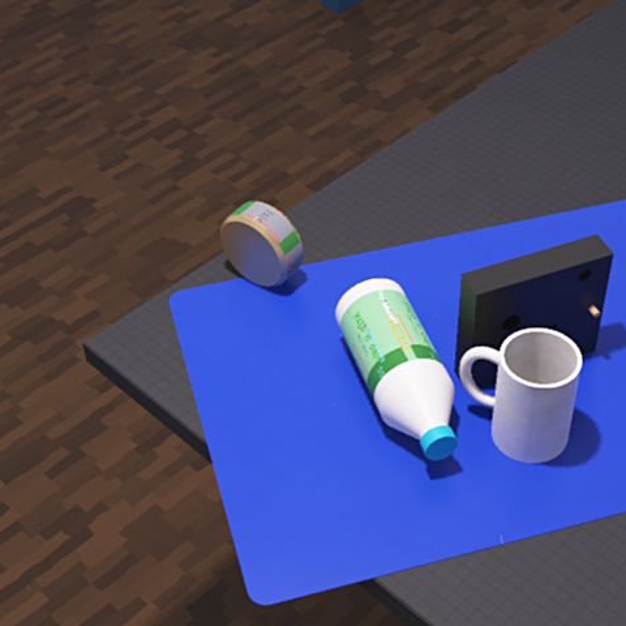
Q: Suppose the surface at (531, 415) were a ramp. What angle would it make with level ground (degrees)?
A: 90°.
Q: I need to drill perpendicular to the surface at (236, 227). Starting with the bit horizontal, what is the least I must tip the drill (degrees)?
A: 2°.
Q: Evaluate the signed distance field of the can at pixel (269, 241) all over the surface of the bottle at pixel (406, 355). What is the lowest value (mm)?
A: 75 mm.
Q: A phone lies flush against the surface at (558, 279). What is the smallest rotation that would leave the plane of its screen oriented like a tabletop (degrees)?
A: 90°.
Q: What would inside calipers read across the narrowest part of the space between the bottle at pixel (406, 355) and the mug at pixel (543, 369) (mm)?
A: 9 mm.
